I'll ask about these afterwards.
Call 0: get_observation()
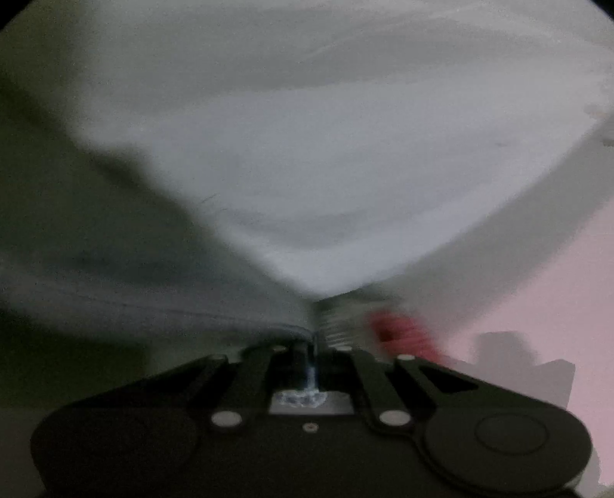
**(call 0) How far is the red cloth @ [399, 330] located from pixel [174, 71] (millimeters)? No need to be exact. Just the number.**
455

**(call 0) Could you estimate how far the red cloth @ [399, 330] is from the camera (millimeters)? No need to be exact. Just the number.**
413

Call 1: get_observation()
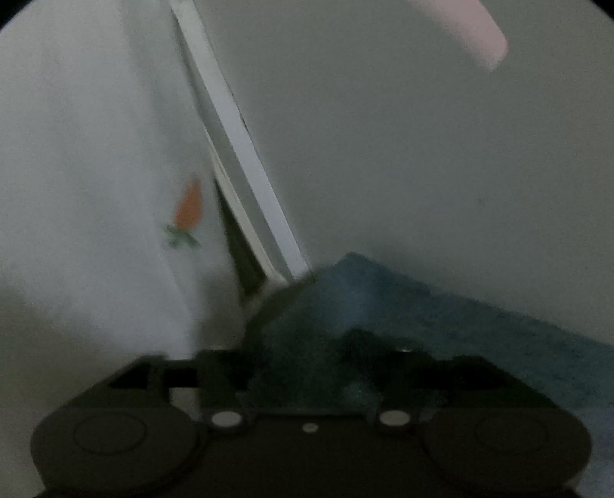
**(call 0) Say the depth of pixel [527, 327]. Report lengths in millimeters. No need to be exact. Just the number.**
439

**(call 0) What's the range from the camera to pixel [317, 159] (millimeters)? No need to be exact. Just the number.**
345

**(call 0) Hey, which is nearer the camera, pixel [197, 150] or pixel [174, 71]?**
pixel [174, 71]

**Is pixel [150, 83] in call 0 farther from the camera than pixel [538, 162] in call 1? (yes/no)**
yes

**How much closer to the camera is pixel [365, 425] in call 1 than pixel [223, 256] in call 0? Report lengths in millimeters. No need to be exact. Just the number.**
284

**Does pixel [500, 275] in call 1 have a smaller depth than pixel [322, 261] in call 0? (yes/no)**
yes

